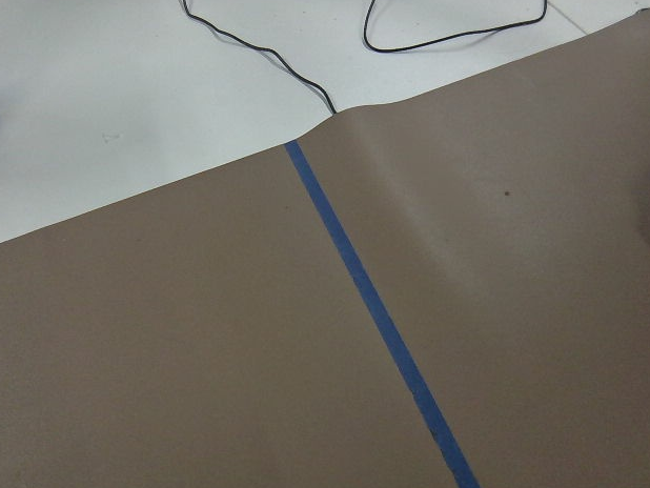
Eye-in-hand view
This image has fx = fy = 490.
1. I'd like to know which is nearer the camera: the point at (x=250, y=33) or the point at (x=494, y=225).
the point at (x=494, y=225)
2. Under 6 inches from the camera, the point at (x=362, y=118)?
no
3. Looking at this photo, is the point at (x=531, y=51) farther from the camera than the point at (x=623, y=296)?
yes
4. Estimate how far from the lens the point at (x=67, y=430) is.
11.1 inches
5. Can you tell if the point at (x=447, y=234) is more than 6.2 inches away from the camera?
yes
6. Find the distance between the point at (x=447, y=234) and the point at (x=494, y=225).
1.3 inches
